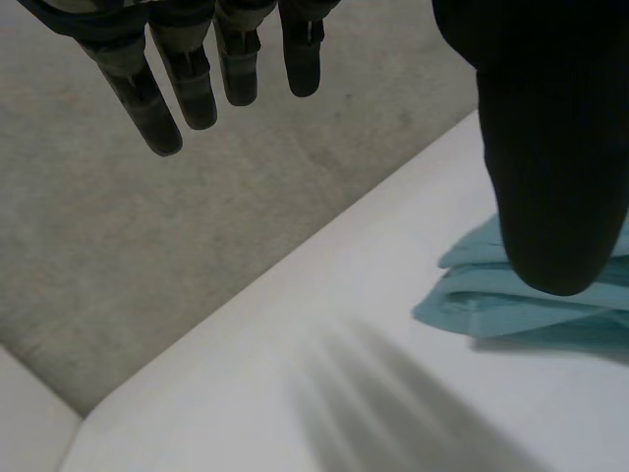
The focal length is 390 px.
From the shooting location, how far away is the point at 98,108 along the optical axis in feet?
1.949

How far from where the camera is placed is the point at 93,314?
63.4cm

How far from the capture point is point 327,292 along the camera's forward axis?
48.9 centimetres

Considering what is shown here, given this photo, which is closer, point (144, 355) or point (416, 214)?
point (416, 214)

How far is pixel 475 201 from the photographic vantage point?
467 millimetres

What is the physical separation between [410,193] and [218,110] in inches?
13.57

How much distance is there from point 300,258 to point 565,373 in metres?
0.470

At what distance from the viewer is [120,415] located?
55.2cm

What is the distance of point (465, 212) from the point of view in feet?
1.501

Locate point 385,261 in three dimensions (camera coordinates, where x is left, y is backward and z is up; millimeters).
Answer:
(-85, -468, -26)

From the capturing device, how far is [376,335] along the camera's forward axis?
1.162ft

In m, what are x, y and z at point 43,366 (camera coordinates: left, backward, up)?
(0.443, -0.624, -0.207)

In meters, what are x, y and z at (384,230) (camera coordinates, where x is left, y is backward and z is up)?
(-0.098, -0.546, 0.012)

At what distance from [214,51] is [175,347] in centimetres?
49.8

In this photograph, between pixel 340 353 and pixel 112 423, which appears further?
pixel 112 423

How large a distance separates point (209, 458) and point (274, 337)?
0.154 meters

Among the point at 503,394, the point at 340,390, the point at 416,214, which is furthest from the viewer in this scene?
the point at 416,214

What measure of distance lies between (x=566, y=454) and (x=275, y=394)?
0.246 metres

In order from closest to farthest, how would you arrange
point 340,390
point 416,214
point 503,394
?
1. point 503,394
2. point 340,390
3. point 416,214

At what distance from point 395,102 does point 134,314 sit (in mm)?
608

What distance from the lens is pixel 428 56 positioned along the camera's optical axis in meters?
0.742

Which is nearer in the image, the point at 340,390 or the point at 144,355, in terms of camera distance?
the point at 340,390

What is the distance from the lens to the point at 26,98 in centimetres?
56.6
